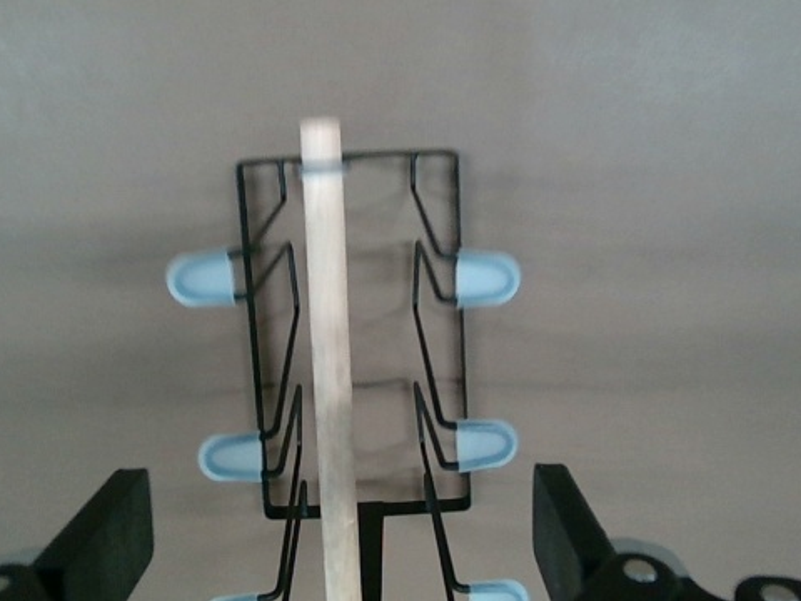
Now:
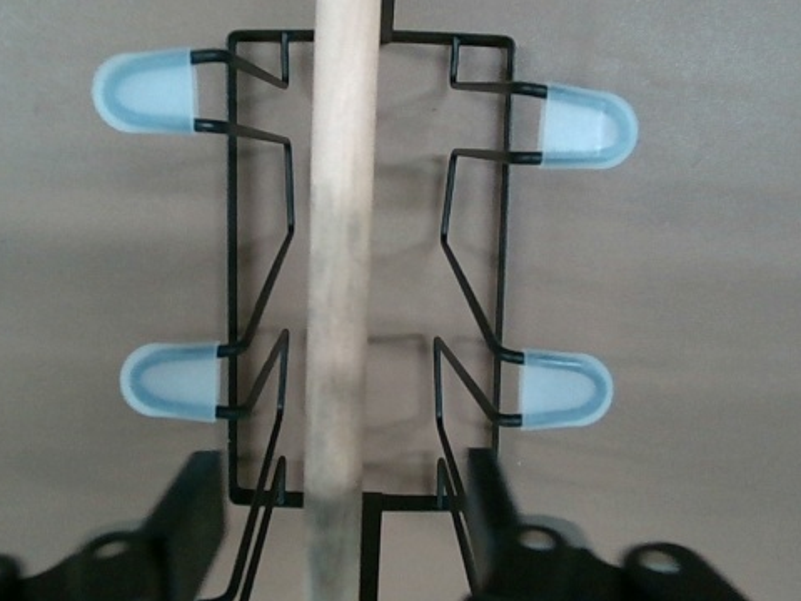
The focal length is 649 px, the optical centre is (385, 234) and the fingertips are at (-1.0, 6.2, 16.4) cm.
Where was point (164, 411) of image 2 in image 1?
[227, 477]
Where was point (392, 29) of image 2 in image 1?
[363, 153]
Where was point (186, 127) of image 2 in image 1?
[229, 301]
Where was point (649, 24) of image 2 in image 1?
[563, 128]
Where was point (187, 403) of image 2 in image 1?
[242, 470]
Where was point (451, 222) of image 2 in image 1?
[420, 294]
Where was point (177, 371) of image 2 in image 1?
[234, 451]
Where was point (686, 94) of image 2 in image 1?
[595, 180]
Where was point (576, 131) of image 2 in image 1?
[479, 280]
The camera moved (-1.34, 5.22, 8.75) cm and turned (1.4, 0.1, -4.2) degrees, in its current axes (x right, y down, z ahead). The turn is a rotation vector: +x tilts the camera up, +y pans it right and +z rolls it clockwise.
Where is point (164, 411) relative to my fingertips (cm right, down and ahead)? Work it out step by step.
Match in image 1: (227, 477)
Lens distortion: small
With the camera's turn undone = (227, 477) rotated by (-1.4, -0.1, 4.2) degrees = (206, 483)
Disparity in y = 483 - 411 = 72 px
Pixels from centre = 483 - 234 = 249 px
Depth = (focal length * move down - pixels from centre * move ahead) / disparity = (649 * 5.22 - 249 * 8.75) / 72 = (3387.78 - 2178.75) / 72 = 1209.03 / 72 = 16.8 cm
Right of the camera = (x - centre x) * depth / focal length = (164 - 385) * 16.8 / 649 = -5.7 cm
Down from the camera = (y - centre y) * depth / focal length = (411 - 234) * 16.8 / 649 = 4.6 cm
From the fingertips = (right, down, depth) - fingertips = (-5.7, 4.6, 16.8) - (-1.0, 6.2, 16.4) = (-4.7, -1.6, 0.4) cm
Between the fingers? maybe
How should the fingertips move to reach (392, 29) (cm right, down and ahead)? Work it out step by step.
Match in image 1: (363, 153)
Lens distortion: small
With the camera's turn undone = (363, 153) rotated by (-1.4, -0.1, 4.2) degrees = (367, 168)
Disparity in y = 168 - 29 = 139 px
Pixels from centre = 168 - 234 = -66 px
Depth = (focal length * move down - pixels from centre * move ahead) / disparity = (649 * 5.22 - (-66) * 8.75) / 139 = (3387.78 - (-577.5)) / 139 = 3965.28 / 139 = 28.5 cm
Right of the camera = (x - centre x) * depth / focal length = (392 - 385) * 28.5 / 649 = 0.3 cm
Down from the camera = (y - centre y) * depth / focal length = (29 - 234) * 28.5 / 649 = -9.0 cm
From the fingertips = (right, down, depth) - fingertips = (0.3, -9.0, 28.5) - (-1.0, 6.2, 16.4) = (1.3, -15.2, 12.1) cm
Between the fingers? no
